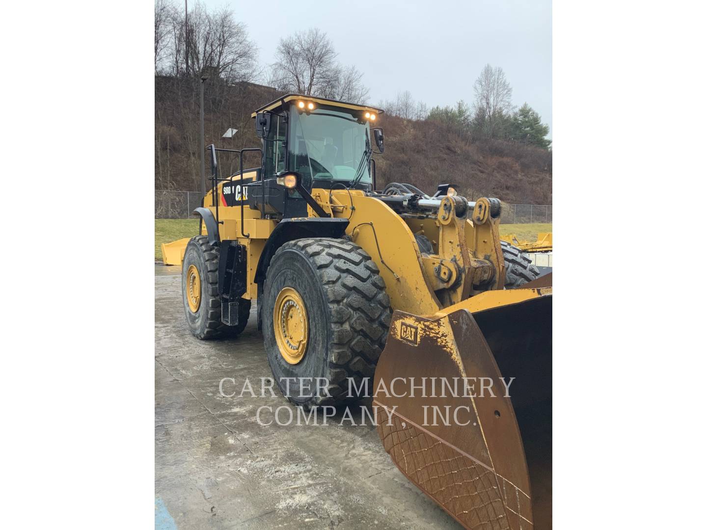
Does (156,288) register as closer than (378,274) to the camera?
No

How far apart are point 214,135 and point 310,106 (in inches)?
777

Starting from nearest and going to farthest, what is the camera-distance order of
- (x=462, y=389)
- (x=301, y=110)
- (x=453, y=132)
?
1. (x=462, y=389)
2. (x=301, y=110)
3. (x=453, y=132)

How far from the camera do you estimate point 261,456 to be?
9.67 feet

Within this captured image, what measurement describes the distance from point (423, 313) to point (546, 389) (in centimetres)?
93

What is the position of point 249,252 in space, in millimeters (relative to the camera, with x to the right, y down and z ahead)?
(-1051, -121, 5027)

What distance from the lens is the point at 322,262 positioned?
3.34m

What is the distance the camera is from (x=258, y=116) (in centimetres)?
463

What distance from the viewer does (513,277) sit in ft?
14.3

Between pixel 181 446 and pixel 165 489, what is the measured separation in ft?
1.66

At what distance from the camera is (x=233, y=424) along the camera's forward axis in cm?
343

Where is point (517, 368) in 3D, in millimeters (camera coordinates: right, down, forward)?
(832, 527, 2535)

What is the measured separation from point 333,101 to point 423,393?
330 cm

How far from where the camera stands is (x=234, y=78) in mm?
6188

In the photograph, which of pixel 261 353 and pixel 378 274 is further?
pixel 261 353

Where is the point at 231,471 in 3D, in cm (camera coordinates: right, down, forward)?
(-68, 115, 278)

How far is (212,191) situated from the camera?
6430mm

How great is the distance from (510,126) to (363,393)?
224cm

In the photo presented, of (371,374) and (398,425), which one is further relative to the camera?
(371,374)

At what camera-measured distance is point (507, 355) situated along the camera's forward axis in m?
2.50

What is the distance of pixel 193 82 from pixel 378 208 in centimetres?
238

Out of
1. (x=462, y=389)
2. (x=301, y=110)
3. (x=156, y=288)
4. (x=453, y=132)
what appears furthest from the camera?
(x=453, y=132)

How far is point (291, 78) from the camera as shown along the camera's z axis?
13.4ft
